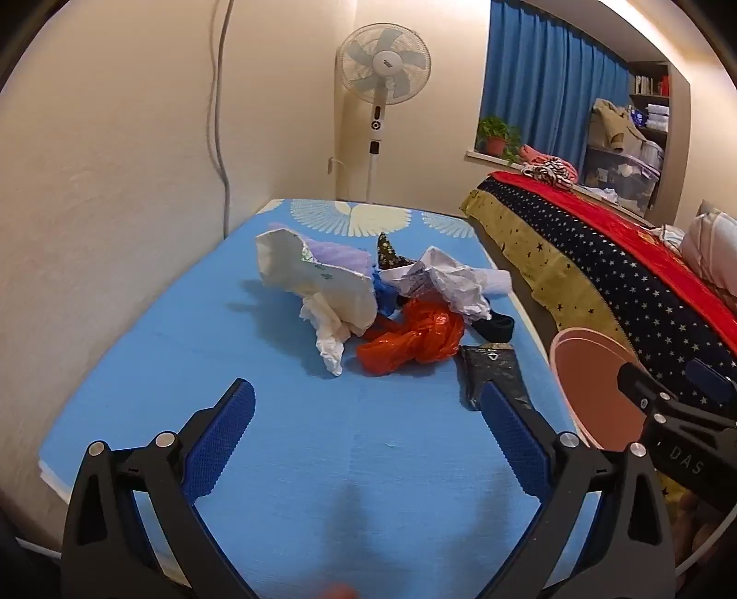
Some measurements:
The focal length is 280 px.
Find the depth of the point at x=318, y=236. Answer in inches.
19.4 in

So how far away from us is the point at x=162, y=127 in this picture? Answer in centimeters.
22.1 cm

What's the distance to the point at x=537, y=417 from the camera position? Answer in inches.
3.0 in

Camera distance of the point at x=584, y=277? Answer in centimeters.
46.5 cm

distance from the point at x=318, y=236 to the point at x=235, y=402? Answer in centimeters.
43.2 cm

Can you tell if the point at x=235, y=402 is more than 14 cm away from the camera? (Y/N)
N

